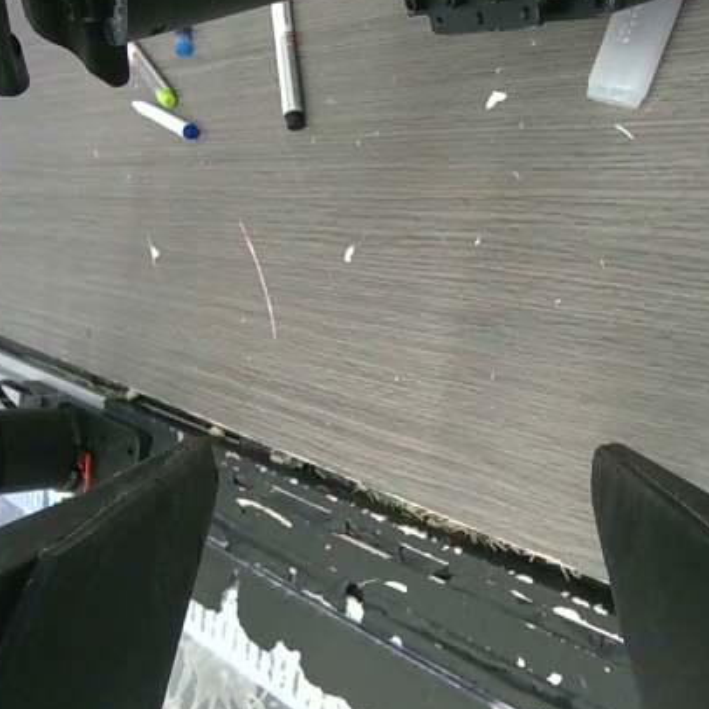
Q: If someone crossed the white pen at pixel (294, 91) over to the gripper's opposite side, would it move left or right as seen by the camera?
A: right
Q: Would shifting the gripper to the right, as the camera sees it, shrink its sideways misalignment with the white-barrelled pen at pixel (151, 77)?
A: no
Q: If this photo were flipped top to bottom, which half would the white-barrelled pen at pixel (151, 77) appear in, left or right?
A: left
